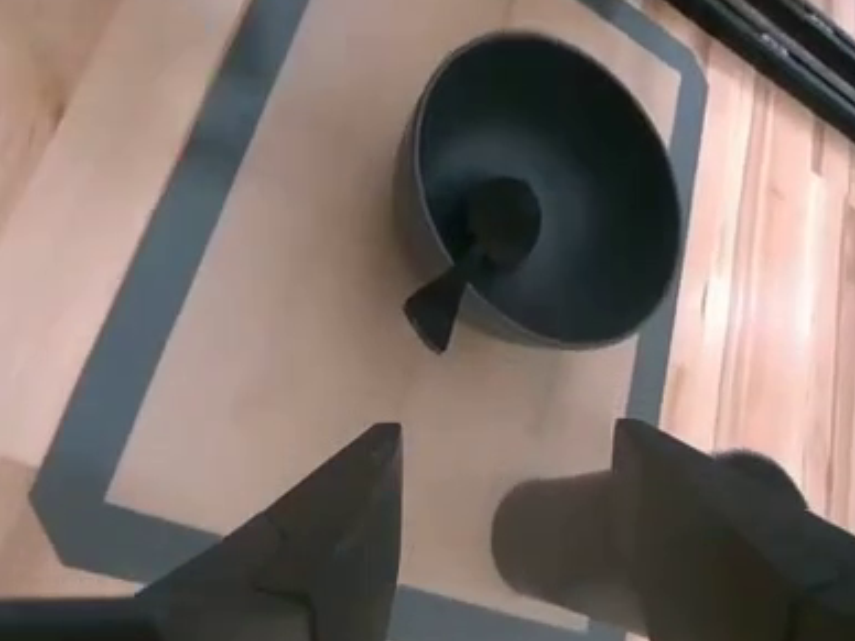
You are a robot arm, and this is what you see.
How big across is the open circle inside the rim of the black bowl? ~142 mm
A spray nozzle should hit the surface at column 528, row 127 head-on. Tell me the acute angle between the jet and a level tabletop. ~33°
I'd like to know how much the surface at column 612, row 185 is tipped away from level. ~66°
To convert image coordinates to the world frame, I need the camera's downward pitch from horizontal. ~60°
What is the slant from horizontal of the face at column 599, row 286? ~63°
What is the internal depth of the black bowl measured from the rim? ~63 mm
